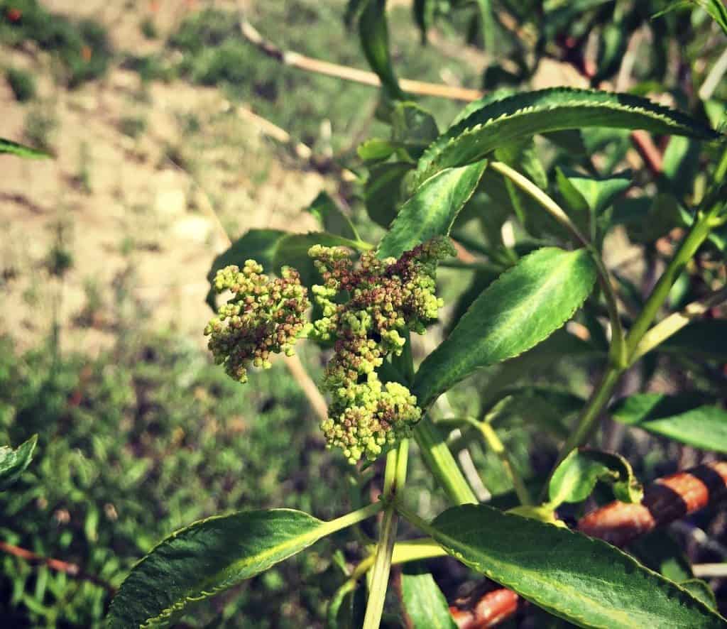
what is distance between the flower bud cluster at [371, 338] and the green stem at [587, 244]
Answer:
97 mm.
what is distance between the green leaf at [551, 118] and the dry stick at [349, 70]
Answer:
360 mm.
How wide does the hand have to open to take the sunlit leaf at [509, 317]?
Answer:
24 mm.
